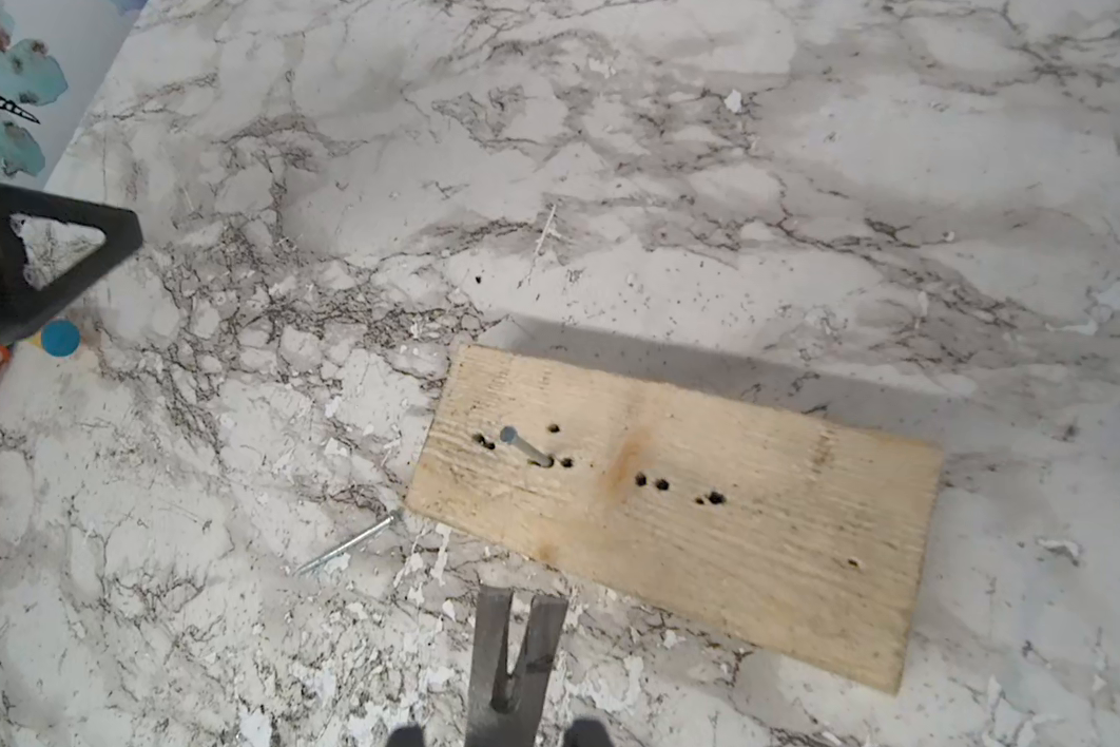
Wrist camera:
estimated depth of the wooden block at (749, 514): 25.9 cm
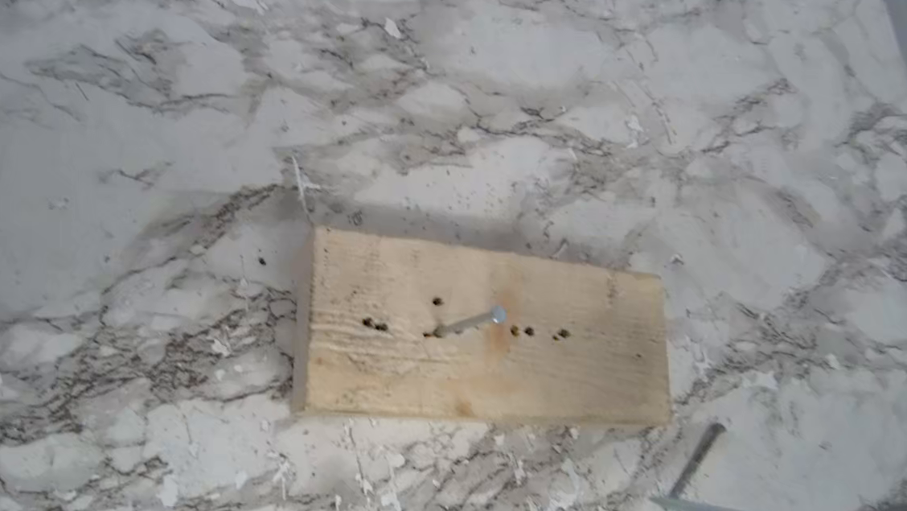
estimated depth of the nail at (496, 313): 26.9 cm
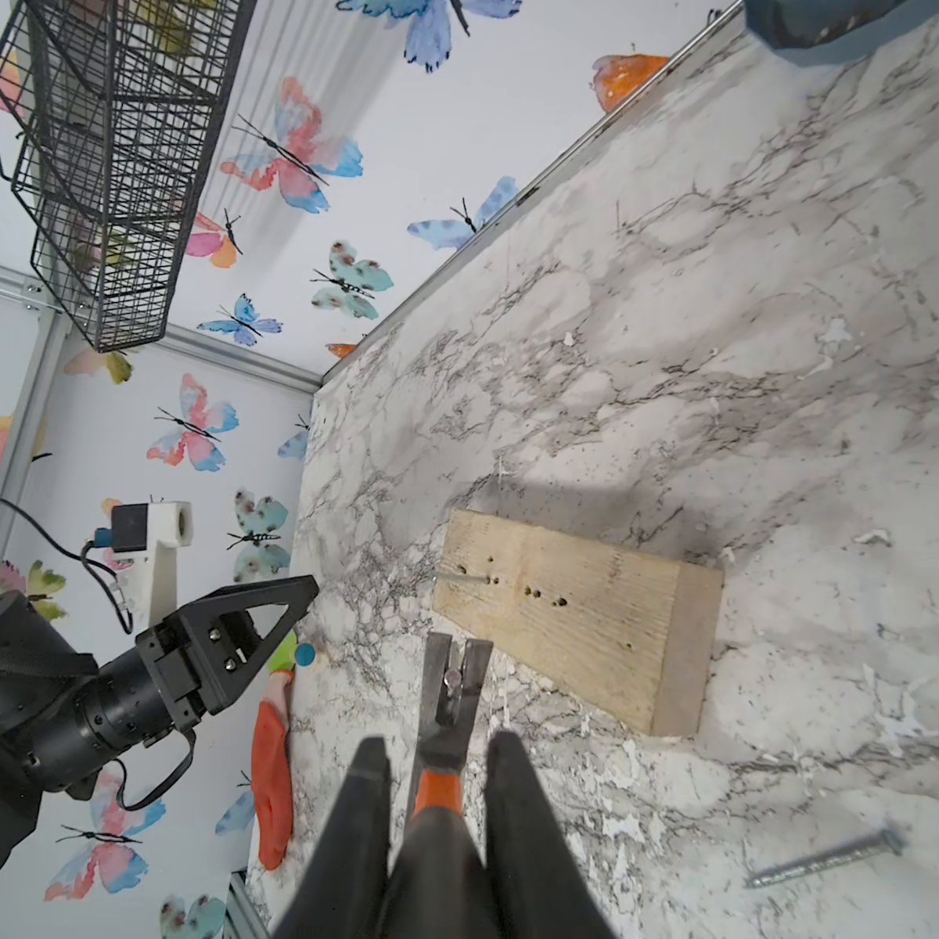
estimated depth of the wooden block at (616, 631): 27.3 cm
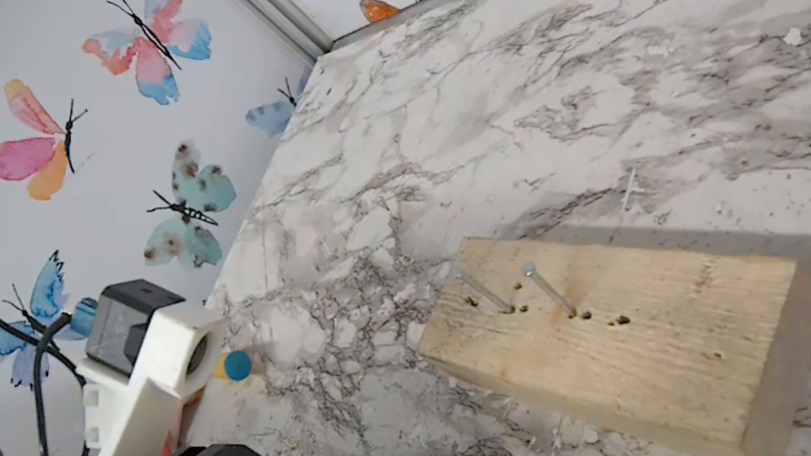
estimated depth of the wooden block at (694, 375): 28.5 cm
